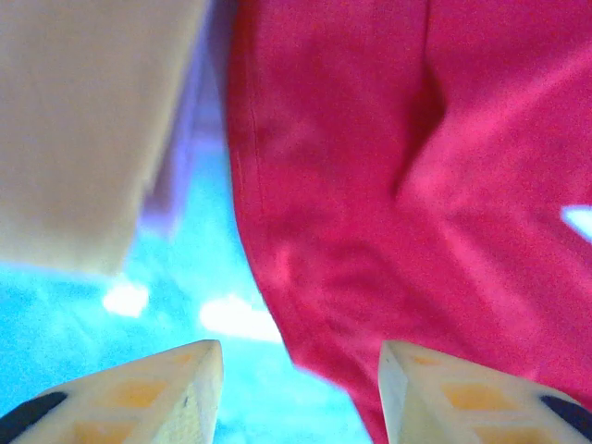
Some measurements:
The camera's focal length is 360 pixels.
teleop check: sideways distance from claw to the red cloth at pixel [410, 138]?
Best guess: 46 mm right.
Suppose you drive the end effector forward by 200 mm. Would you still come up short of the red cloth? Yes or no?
No
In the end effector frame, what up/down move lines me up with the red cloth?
A correction of 28 mm up.
